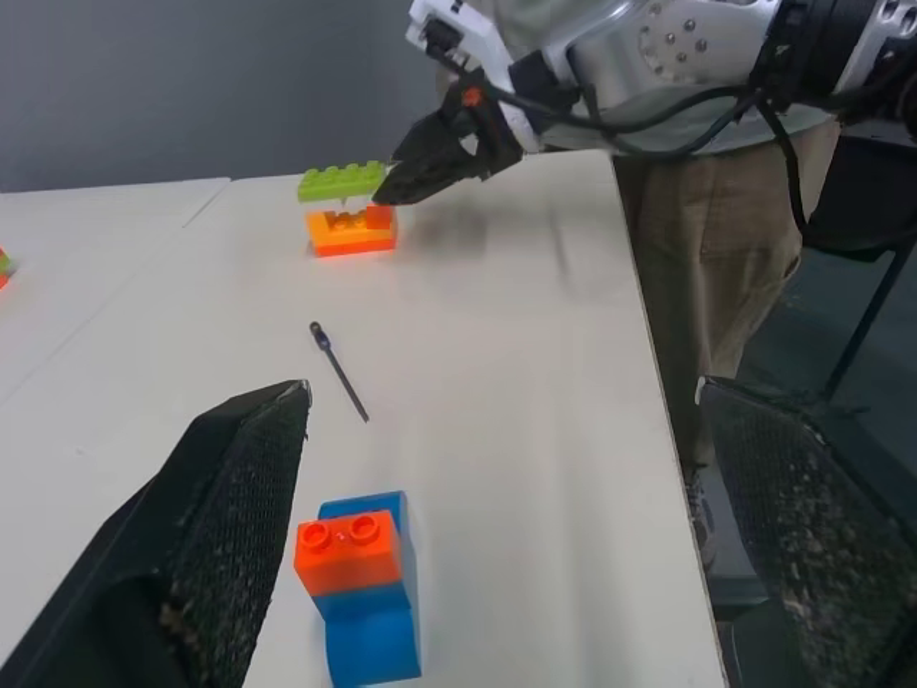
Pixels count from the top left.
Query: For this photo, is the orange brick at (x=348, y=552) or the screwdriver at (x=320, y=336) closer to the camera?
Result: The orange brick
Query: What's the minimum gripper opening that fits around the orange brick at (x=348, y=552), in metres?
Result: 0.031 metres
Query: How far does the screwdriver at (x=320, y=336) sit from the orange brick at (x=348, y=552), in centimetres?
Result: 19.5 centimetres
